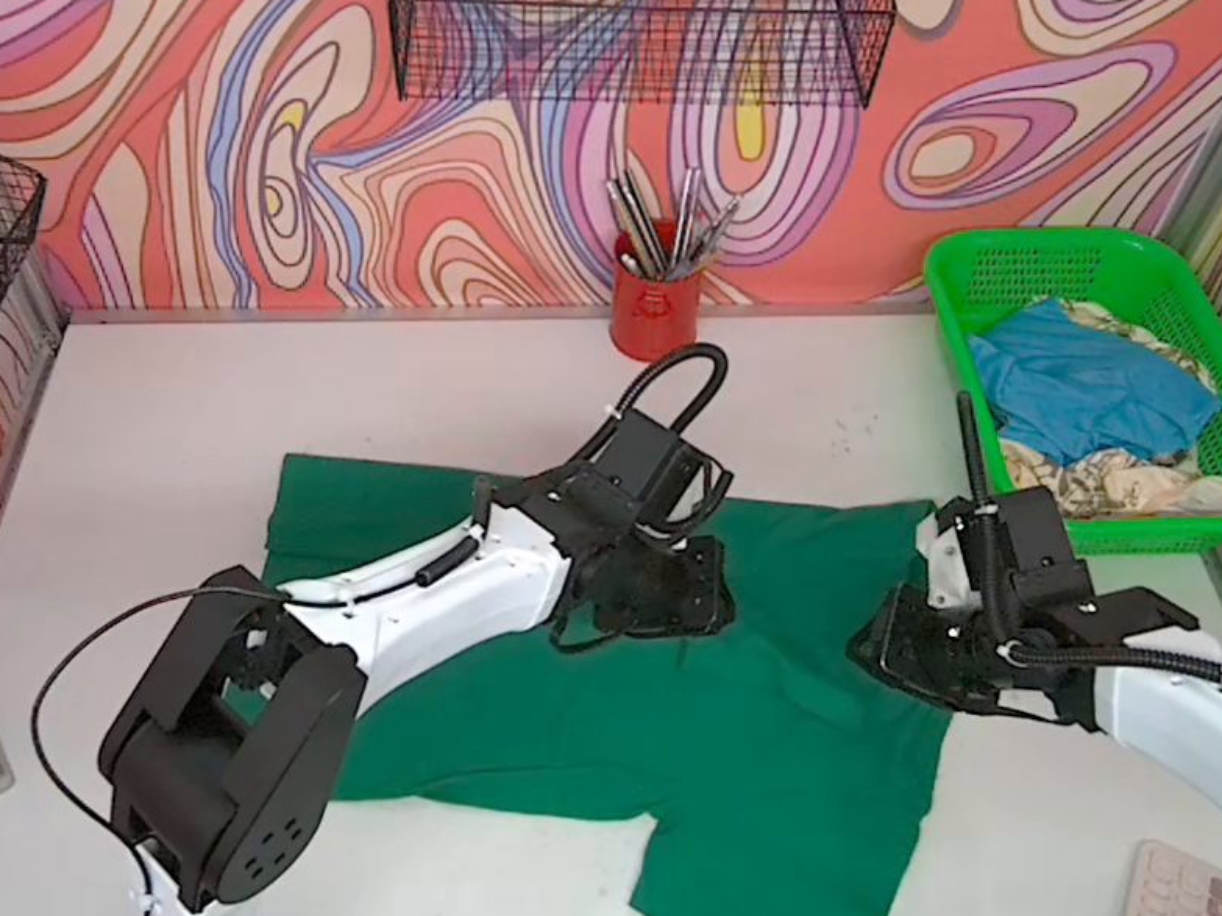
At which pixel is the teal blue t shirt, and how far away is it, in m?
(1058, 384), 1.110 m
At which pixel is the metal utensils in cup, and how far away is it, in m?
(660, 248), 1.176 m
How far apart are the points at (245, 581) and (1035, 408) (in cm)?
82.5
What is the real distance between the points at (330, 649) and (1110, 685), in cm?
40.9
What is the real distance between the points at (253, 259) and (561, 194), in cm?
33.9
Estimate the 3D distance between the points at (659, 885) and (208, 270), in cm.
78.3
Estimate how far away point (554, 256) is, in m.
1.236
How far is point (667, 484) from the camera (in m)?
0.752
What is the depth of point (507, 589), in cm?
62.8
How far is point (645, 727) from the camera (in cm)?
92.0
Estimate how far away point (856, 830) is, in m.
0.875
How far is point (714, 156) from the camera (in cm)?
114.8
